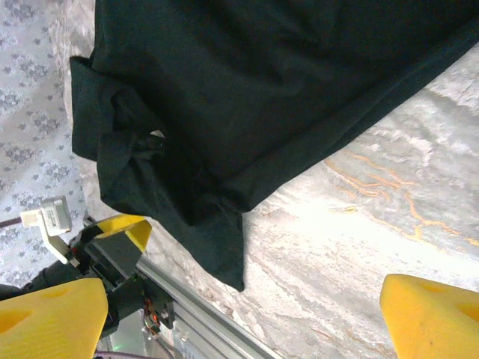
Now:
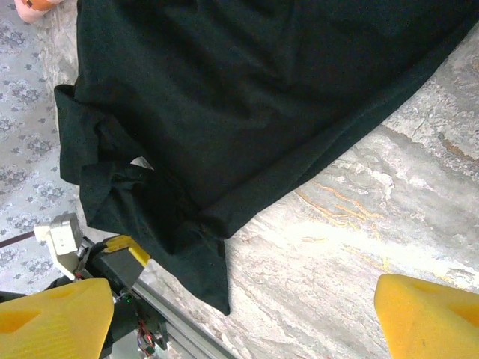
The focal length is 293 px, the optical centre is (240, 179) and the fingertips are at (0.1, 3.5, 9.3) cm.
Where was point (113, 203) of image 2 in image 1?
[131, 173]
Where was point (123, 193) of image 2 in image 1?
[142, 163]
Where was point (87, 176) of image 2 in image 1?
[107, 144]
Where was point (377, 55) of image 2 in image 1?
[428, 13]
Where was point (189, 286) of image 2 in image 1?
[203, 262]
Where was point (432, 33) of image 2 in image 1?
out of view
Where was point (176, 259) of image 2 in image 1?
[194, 231]
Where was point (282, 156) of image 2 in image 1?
[313, 125]
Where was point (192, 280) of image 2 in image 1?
[207, 256]
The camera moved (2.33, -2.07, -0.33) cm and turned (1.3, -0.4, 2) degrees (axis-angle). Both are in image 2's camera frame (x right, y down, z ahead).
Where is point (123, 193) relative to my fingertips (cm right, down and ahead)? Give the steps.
Same point in image 1: (142, 163)
Lens distortion: small
With the camera's turn undone = (142, 163) rotated by (-1.3, 0.4, -2) degrees = (144, 173)
Parallax in x = 144 - 123 = 21 px
Pixels from centre = 144 - 240 = -96 px
Depth = (focal length * move right - pixels from centre * move ahead) / parallax = (293 * 2.33 - (-96) * (-0.33)) / 21 = (682.69 - 31.68) / 21 = 651.01 / 21 = 31.0 cm
Right of the camera = (x - centre x) * depth / focal length = (123 - 240) * 31.0 / 293 = -12.4 cm
Down from the camera = (y - centre y) * depth / focal length = (193 - 179) * 31.0 / 293 = 1.5 cm
From the fingertips = (right, down, depth) - fingertips = (-12.4, 1.5, 31.0) - (0.1, 3.5, 9.3) = (-12.5, -2.0, 21.7) cm
Is that point where the fingertips would close? no
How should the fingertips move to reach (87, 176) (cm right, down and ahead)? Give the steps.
Same point in image 1: (107, 144)
Lens distortion: small
With the camera's turn undone = (107, 144) rotated by (-1.3, 0.4, -2) degrees = (109, 155)
Parallax in x = 109 - 87 = 22 px
Pixels from centre = 109 - 240 = -131 px
Depth = (focal length * move right - pixels from centre * move ahead) / parallax = (293 * 2.33 - (-131) * (-0.33)) / 22 = (682.69 - 43.23) / 22 = 639.46 / 22 = 29.1 cm
Right of the camera = (x - centre x) * depth / focal length = (87 - 240) * 29.1 / 293 = -15.2 cm
Down from the camera = (y - centre y) * depth / focal length = (176 - 179) * 29.1 / 293 = -0.3 cm
From the fingertips = (right, down, depth) - fingertips = (-15.2, -0.3, 29.1) - (0.1, 3.5, 9.3) = (-15.3, -3.8, 19.8) cm
Is that point where the fingertips would close? no
